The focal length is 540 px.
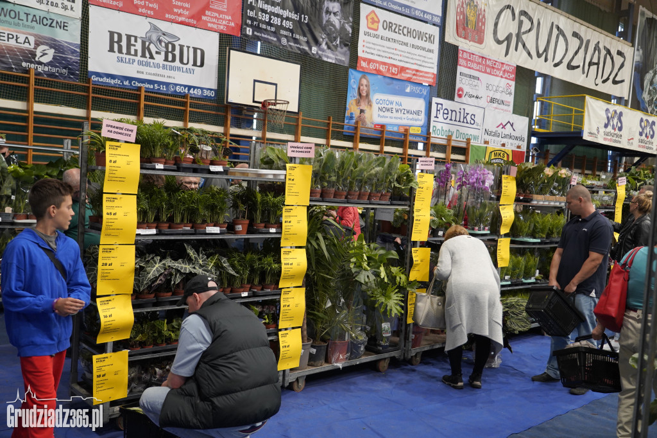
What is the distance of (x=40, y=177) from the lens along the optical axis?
525 centimetres

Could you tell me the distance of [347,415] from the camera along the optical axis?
152 inches

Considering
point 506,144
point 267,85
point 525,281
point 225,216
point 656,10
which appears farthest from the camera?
point 656,10

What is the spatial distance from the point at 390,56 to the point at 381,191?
22.3ft

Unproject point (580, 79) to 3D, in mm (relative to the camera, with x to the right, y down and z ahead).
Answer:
(6502, -3577, 13953)

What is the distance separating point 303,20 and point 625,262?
750 centimetres

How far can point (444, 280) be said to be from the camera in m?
4.96

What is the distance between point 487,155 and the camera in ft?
41.9

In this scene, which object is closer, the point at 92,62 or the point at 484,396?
the point at 484,396

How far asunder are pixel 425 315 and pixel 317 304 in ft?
3.23

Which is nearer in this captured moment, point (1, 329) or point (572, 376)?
point (572, 376)

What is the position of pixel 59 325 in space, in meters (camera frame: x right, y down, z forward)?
(-1.35, 0.53, 2.73)

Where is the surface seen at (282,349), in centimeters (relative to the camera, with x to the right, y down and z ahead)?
(-34, 98, 407)

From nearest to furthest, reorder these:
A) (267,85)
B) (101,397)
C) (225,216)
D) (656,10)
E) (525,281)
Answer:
1. (101,397)
2. (225,216)
3. (525,281)
4. (267,85)
5. (656,10)

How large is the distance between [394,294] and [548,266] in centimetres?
281

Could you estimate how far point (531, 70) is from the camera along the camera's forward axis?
13.9 meters

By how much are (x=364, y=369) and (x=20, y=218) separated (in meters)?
3.53

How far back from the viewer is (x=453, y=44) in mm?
11602

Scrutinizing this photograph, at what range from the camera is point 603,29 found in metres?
16.1

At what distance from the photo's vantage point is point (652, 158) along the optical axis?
15.0 m

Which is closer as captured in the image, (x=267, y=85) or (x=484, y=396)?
(x=484, y=396)

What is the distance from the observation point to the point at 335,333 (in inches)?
176

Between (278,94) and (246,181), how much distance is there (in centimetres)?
539
